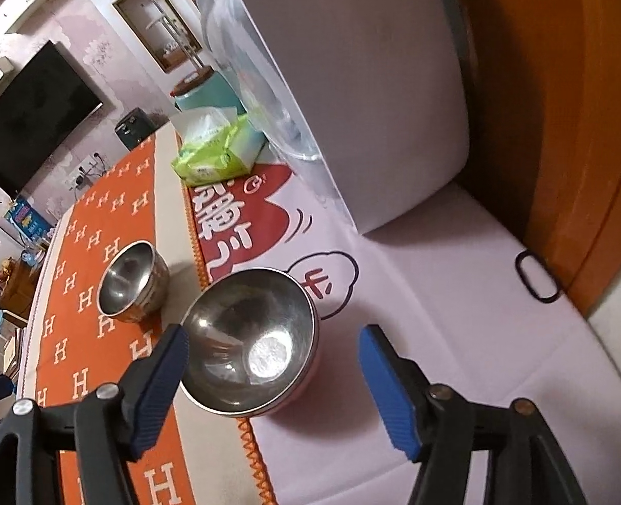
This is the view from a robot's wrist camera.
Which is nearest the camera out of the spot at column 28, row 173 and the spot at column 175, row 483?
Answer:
the spot at column 175, row 483
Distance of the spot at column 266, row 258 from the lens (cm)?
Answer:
around 34.7 centimeters
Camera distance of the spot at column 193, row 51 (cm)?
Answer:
around 152.2 centimeters
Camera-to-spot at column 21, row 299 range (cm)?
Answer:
around 161.7 centimeters
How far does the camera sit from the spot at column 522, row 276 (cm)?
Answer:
around 22.4 centimeters
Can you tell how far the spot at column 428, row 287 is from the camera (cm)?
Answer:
around 25.8 centimeters
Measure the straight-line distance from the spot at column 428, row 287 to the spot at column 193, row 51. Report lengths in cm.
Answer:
around 194.4 centimeters
